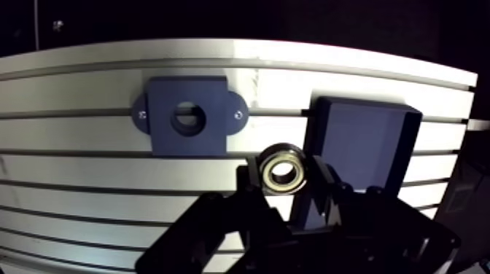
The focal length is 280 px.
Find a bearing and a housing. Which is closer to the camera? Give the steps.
Bearing: at (283, 174), depth ~ 18.7 cm
Housing: at (190, 142), depth ~ 27.0 cm
Depths: 18.7 < 27.0
Answer: bearing
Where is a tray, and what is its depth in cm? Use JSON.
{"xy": [364, 138], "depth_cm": 30.3}
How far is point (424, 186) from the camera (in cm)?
35.0
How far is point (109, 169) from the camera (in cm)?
30.4
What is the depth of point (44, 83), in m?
0.26
